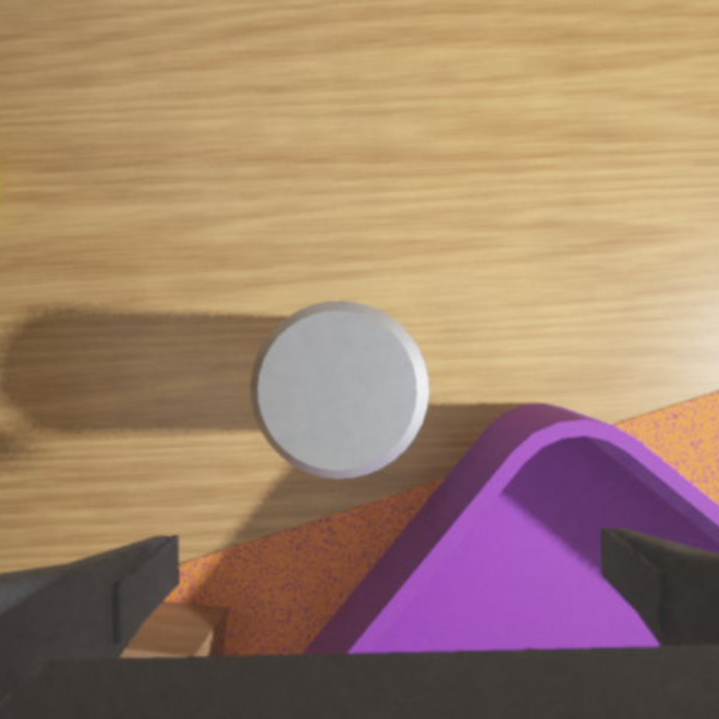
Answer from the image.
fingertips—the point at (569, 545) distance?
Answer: 21.1 centimeters
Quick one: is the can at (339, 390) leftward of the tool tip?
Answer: yes
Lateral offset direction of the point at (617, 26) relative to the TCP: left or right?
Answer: right
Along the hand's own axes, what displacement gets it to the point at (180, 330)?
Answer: 12.7 centimeters to the left, 6.5 centimeters up, 18.2 centimeters forward
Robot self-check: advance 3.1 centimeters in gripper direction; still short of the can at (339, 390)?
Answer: yes
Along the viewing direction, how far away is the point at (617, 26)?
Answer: 30.1 centimeters
